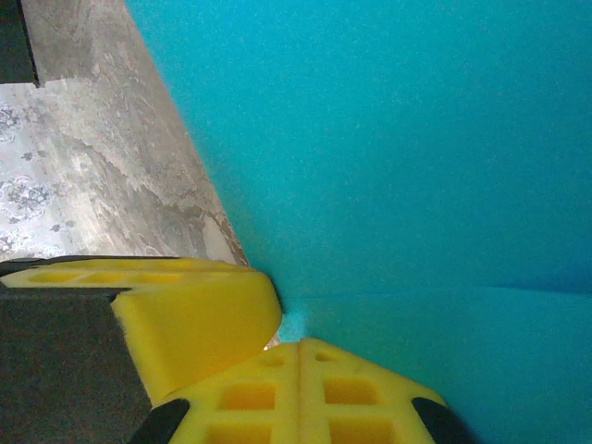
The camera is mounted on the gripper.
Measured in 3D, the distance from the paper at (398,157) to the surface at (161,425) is 2.2 in.
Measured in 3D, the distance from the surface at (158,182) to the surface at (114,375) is 3.5 in.
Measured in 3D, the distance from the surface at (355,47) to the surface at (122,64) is 4.4 in.
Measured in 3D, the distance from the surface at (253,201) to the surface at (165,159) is 2.2 in.
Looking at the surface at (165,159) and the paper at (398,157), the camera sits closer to the paper at (398,157).
